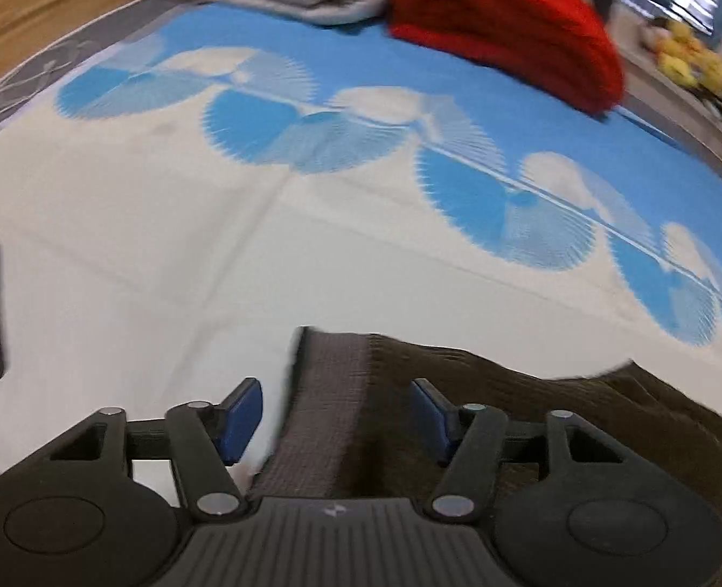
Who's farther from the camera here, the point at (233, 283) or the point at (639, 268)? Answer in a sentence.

I'd go with the point at (639, 268).

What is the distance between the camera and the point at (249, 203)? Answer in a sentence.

That's 40.2 cm.

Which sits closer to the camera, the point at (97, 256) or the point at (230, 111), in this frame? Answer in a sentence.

That's the point at (97, 256).

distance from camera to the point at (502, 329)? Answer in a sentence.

That's 38.0 cm.

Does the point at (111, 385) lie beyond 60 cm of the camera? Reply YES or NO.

NO

